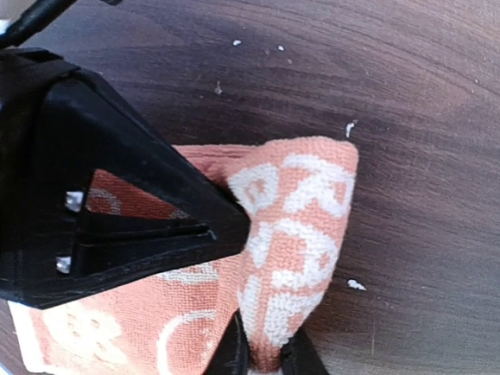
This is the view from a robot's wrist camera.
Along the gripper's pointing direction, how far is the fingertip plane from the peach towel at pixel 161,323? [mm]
The approach depth from the fingertips to the peach towel at pixel 161,323 is about 10 mm.
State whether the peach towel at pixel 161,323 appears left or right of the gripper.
The peach towel at pixel 161,323 is positioned to the gripper's left.
